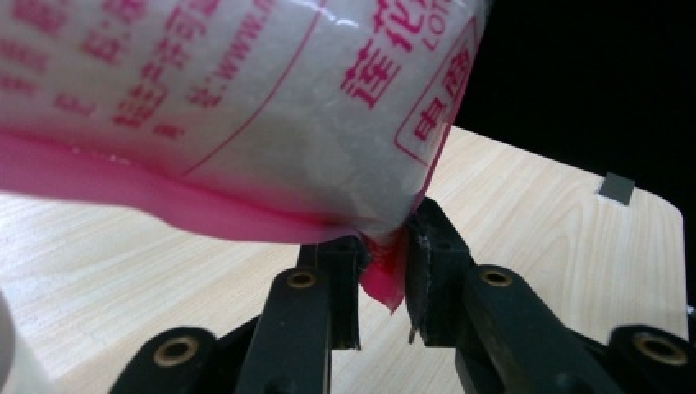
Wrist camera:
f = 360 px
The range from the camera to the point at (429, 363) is 14.6 cm.
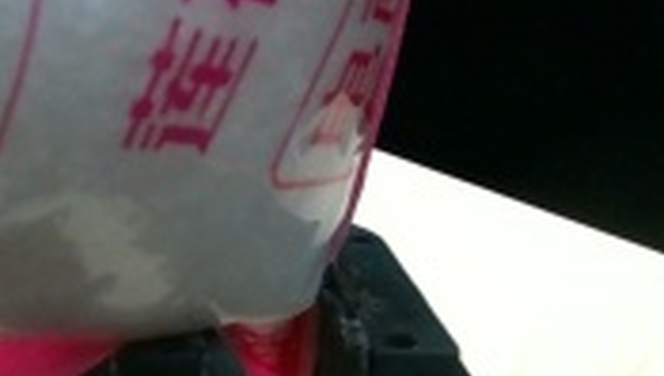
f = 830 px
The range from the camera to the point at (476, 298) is 27.1 cm.
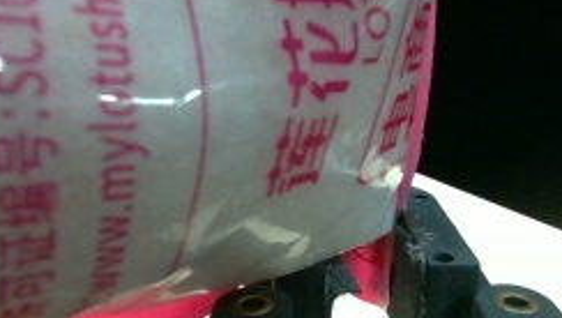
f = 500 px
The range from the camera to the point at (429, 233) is 8.3 cm.
